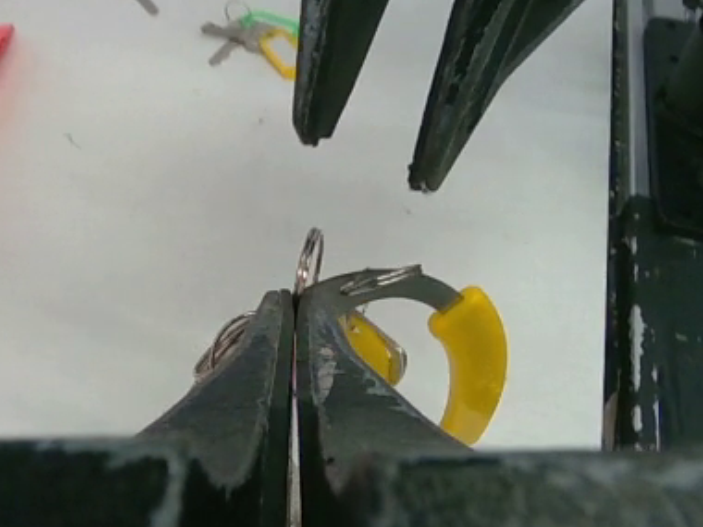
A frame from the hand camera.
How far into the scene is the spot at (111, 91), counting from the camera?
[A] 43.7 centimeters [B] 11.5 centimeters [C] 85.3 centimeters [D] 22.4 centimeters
A
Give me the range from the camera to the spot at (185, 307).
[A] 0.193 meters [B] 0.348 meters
B
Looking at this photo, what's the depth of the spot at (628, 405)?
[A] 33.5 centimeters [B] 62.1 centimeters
A
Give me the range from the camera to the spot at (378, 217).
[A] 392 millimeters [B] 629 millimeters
A
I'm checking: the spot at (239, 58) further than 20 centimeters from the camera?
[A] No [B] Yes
B
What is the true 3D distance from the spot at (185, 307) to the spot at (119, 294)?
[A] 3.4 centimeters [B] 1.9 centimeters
A
